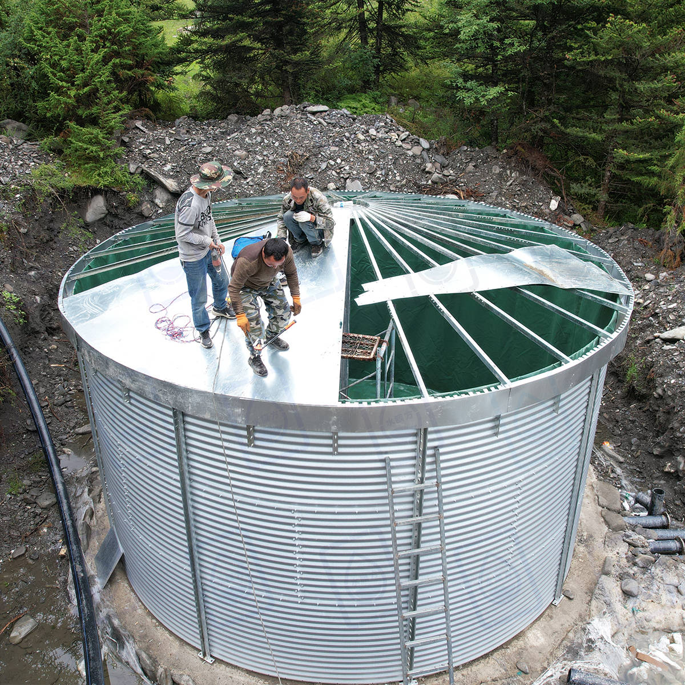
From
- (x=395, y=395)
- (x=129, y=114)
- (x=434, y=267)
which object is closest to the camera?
(x=434, y=267)

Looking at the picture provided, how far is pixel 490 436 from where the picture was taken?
6.59 metres

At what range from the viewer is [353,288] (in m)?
11.5

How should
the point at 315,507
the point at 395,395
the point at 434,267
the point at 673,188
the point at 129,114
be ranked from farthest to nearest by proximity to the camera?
the point at 129,114, the point at 673,188, the point at 395,395, the point at 434,267, the point at 315,507

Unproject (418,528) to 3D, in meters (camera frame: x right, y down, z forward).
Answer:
(0.94, 2.30, 6.68)

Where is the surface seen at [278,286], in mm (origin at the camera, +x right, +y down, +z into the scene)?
(-808, -707, 6859)

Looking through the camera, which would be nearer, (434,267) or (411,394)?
(434,267)

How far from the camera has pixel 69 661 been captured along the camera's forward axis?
371 inches

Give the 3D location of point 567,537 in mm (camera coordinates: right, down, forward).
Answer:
(3625, 3138, 8695)

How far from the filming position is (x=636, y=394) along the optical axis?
1414 centimetres

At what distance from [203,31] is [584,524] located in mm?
20362

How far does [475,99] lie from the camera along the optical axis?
65.8 ft

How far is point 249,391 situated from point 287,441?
0.73 metres

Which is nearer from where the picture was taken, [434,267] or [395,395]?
[434,267]

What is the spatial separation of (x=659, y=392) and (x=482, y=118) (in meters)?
13.5

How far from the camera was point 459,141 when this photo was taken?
21.2m

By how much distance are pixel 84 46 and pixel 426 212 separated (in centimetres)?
1462

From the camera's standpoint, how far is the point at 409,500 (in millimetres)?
6605

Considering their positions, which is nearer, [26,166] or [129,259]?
[129,259]

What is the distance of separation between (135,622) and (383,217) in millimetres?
8279

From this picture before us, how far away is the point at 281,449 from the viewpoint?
20.8 feet

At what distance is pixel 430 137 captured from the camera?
22.2 meters

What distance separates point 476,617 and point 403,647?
6.68ft
